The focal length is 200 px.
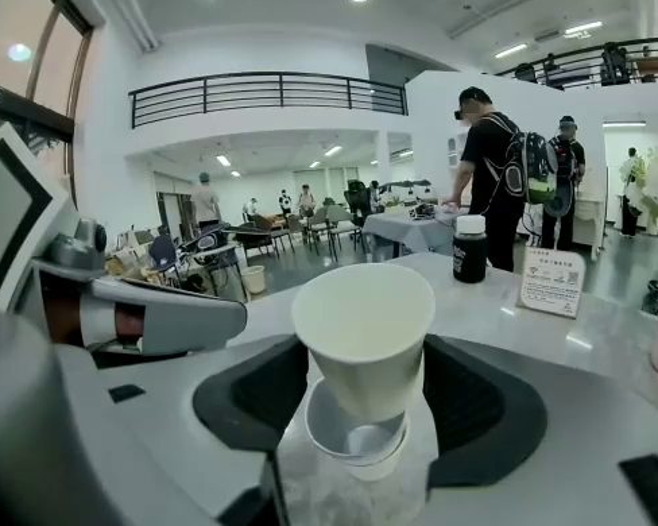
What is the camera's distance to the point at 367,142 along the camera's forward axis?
4459mm

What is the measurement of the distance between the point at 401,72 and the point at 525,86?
341.6cm

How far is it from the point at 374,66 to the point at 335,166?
110.70 inches

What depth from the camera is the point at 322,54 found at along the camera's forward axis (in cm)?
320.1

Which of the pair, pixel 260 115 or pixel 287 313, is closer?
pixel 287 313

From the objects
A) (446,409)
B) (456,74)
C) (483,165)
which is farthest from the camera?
(456,74)

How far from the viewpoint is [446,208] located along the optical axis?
1.235 m

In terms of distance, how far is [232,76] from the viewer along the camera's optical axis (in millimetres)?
2868

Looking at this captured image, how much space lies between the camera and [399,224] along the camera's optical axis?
125.9 centimetres

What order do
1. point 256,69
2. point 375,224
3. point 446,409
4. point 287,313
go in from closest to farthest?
point 446,409, point 287,313, point 375,224, point 256,69

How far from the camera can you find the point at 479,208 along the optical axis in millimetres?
901

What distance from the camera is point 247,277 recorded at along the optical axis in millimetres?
2351

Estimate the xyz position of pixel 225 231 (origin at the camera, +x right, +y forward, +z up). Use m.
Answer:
(-0.922, 1.748, 0.264)

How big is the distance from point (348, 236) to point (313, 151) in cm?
248.2

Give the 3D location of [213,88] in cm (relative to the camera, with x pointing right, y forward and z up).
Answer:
(-235.5, 290.2, 318.6)

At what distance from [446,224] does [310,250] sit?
3.032 m

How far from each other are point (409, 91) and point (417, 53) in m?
1.532

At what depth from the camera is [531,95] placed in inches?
56.27

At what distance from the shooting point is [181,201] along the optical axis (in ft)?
15.631

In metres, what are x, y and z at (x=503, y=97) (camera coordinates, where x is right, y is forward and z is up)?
(2.655, 1.836, 2.578)

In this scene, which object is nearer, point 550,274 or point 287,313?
point 550,274

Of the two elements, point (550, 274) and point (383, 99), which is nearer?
point (550, 274)

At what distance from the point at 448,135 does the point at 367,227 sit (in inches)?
123.05
